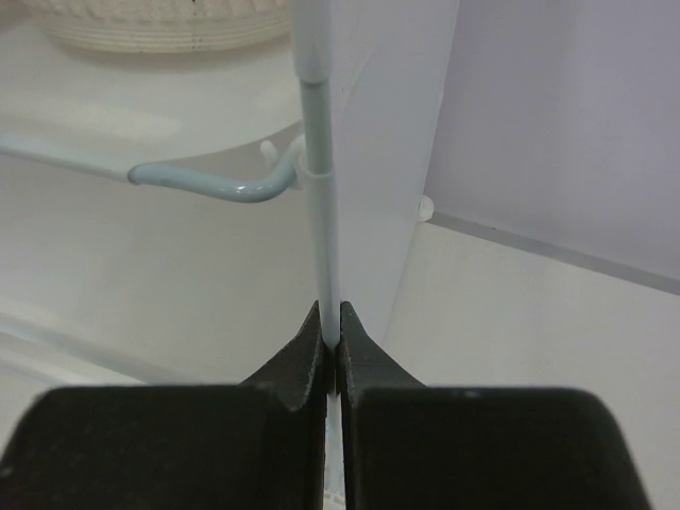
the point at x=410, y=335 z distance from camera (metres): 0.39
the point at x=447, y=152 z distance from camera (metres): 0.41
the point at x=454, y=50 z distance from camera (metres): 0.34
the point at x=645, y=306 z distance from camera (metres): 0.40
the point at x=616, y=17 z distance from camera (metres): 0.29
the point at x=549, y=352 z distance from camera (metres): 0.37
